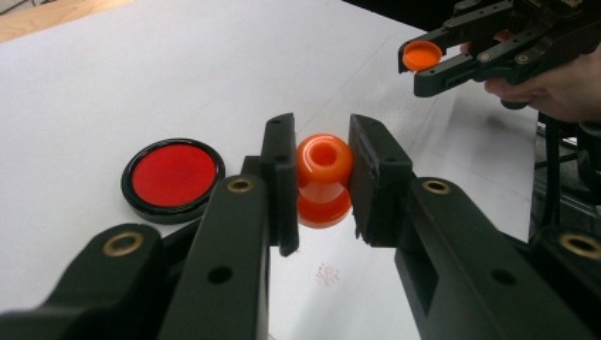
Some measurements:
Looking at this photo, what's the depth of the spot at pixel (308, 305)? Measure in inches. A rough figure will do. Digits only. 7
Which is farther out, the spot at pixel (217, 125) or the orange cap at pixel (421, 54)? spot at pixel (217, 125)
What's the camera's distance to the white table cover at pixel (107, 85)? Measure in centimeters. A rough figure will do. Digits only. 28
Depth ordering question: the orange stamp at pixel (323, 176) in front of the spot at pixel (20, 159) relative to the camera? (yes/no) Yes.
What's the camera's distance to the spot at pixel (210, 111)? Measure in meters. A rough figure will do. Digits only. 0.28
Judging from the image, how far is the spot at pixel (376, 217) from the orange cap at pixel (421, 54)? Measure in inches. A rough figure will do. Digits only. 7
